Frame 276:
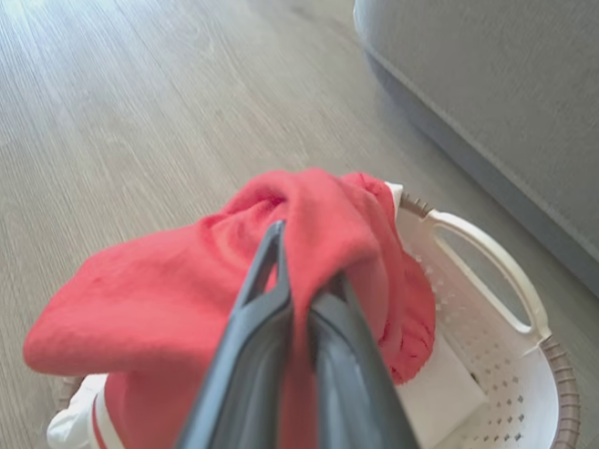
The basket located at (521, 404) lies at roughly 32.0cm from the camera.
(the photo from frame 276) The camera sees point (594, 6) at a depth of 26.7cm.
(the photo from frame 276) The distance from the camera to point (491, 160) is 40.6cm.
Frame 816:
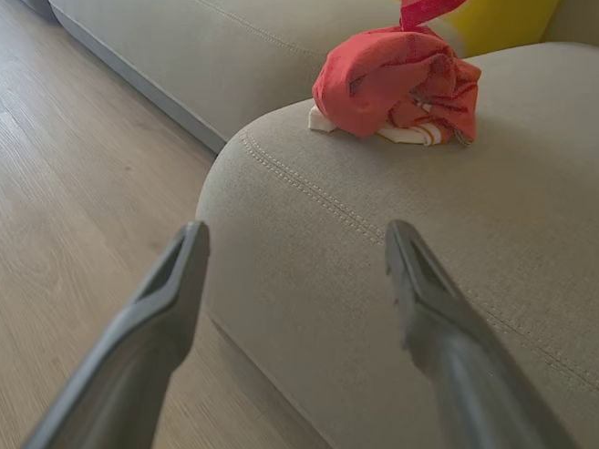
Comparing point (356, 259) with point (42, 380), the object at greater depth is point (42, 380).
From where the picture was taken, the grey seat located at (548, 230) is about 35.7cm away.
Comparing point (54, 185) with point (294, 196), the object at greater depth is point (54, 185).
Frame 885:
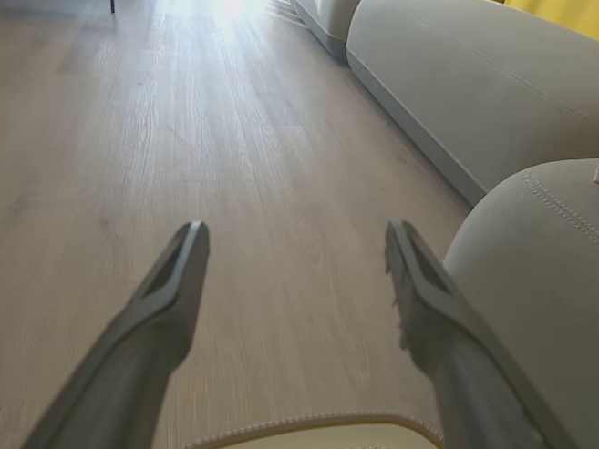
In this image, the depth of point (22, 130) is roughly 109.4cm.
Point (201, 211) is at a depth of 93.1cm.
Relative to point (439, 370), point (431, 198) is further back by 100.7cm.
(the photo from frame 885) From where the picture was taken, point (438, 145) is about 110.8cm away.
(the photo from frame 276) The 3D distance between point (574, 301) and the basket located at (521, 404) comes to 20.5cm.
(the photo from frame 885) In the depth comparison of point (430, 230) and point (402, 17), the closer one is point (430, 230).
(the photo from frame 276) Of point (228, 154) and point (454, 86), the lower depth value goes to point (454, 86).
